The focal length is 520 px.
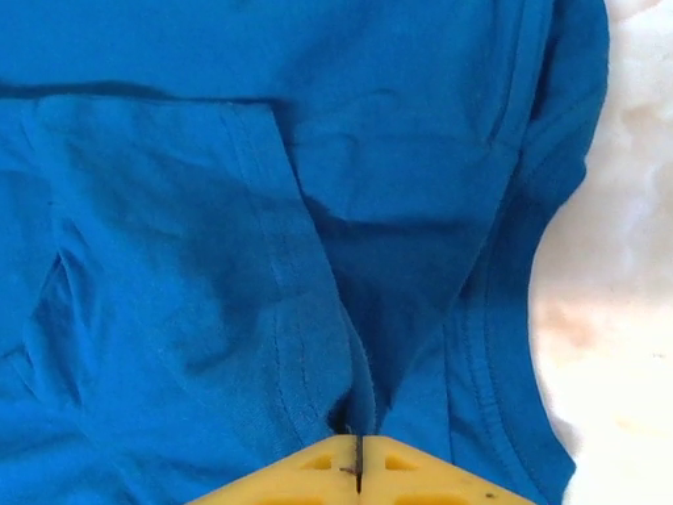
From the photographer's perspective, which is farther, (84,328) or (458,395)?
(84,328)

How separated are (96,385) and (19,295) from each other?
0.059 meters

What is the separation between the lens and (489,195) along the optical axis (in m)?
0.189

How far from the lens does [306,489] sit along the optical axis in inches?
2.79

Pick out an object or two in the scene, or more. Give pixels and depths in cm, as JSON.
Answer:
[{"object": "shirt", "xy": [175, 211], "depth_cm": 20.2}]

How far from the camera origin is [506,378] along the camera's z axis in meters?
0.190

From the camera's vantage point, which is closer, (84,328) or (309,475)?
(309,475)

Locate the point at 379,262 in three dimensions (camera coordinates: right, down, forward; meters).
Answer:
(0.016, 0.004, 0.197)

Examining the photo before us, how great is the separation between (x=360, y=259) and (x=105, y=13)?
158 mm

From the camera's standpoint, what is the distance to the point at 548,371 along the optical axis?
7.51 inches

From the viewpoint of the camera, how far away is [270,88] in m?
0.215

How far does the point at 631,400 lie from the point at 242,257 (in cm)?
15.4

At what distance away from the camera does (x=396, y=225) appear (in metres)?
0.198

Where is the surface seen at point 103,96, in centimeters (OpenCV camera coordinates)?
(-9.8, -6.5, 22.3)

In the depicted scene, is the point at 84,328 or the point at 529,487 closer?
the point at 529,487

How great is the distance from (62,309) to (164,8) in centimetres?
13.8

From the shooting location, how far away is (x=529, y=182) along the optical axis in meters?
0.189

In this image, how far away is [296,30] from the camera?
211mm
